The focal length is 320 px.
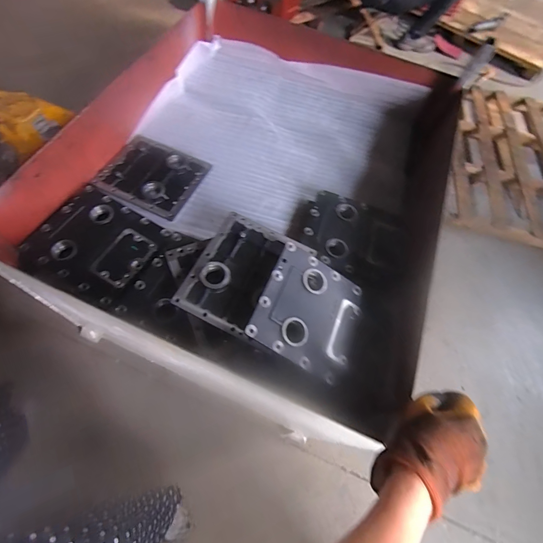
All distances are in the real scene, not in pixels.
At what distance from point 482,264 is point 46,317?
1937 millimetres

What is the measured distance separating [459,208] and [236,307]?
1.508 m

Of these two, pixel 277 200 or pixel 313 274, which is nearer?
pixel 313 274

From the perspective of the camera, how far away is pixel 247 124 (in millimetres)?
973

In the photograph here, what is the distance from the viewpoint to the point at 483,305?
157.7cm

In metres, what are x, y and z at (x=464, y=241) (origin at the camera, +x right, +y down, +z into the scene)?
(0.962, -0.160, 1.678)

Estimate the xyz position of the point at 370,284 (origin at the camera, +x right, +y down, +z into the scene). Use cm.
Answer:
(23.0, 2.6, 78.2)

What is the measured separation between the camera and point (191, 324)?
0.629 meters

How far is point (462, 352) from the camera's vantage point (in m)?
1.335

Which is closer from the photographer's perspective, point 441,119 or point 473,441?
point 473,441

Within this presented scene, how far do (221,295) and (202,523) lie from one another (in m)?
0.776

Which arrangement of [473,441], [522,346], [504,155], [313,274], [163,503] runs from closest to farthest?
[473,441] < [313,274] < [163,503] < [522,346] < [504,155]

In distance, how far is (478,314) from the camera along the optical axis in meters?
1.528

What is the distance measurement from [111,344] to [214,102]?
0.908m

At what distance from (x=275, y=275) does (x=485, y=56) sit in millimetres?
804

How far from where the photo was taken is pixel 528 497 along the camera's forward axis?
122.8 centimetres

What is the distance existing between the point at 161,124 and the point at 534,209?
1845 millimetres

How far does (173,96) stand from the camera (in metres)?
0.965

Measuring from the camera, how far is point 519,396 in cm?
134.7

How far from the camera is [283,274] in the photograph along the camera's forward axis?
64.1 cm

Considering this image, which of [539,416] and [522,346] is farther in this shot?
[522,346]

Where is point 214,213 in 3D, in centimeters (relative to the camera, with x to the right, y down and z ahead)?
(-14.8, -15.0, 81.1)

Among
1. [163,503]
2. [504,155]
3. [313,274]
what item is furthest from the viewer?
[504,155]
